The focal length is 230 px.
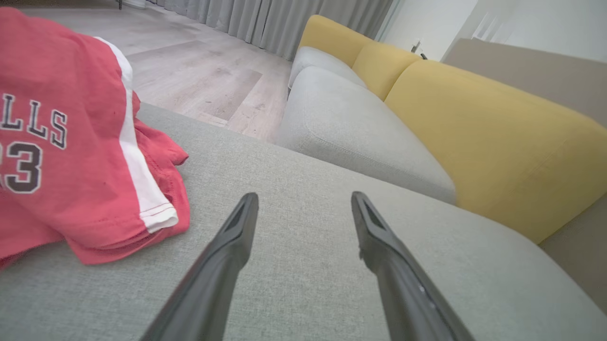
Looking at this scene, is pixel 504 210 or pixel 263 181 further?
pixel 504 210

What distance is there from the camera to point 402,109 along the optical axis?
4.335ft

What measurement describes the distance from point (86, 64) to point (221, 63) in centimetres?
204.6

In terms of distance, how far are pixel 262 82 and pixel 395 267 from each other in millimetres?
2105

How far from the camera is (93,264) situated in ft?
0.492

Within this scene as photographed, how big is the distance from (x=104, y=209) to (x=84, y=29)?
203.6 cm

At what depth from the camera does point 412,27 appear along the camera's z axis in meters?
2.198

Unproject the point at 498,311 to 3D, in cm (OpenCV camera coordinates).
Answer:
(23.3, 15.7, 26.7)

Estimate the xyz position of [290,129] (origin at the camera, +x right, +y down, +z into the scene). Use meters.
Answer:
(-0.042, -0.160, 0.713)

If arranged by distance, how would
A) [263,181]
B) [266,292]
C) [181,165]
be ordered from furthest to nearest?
1. [263,181]
2. [181,165]
3. [266,292]

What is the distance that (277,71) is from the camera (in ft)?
8.190

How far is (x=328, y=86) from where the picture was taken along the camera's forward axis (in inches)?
40.81

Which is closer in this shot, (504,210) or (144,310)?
(144,310)

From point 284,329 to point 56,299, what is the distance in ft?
0.476

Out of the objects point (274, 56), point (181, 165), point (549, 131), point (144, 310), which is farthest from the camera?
point (274, 56)

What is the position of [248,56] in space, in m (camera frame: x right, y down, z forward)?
(-0.607, -1.353, 2.489)

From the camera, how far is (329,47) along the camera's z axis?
8.387ft

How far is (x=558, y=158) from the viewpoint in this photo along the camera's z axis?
1.885 feet

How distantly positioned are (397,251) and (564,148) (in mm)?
818

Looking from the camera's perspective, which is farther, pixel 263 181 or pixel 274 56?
pixel 274 56

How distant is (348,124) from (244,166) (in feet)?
1.555

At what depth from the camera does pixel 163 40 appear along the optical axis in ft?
5.989

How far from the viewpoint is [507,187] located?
0.652m
